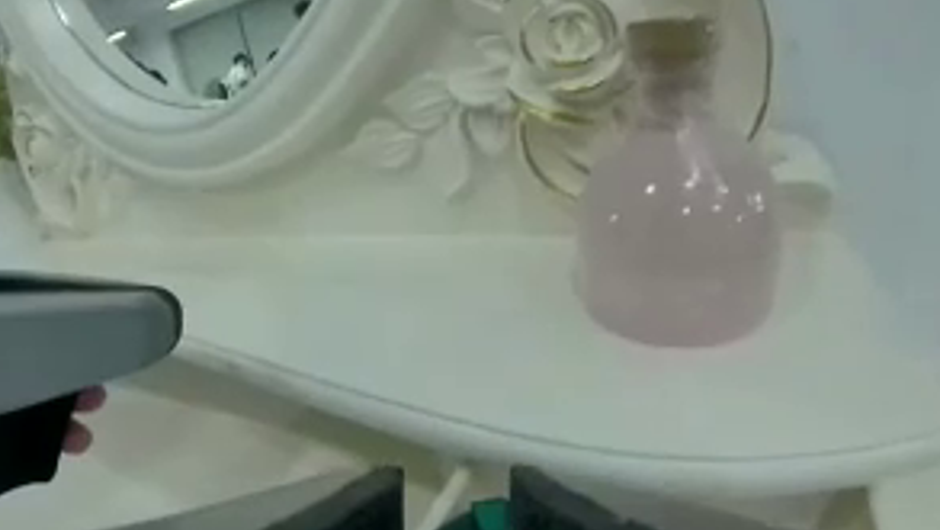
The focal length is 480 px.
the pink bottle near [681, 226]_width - 6.2 cm.
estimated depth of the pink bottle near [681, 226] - 14.4 cm.
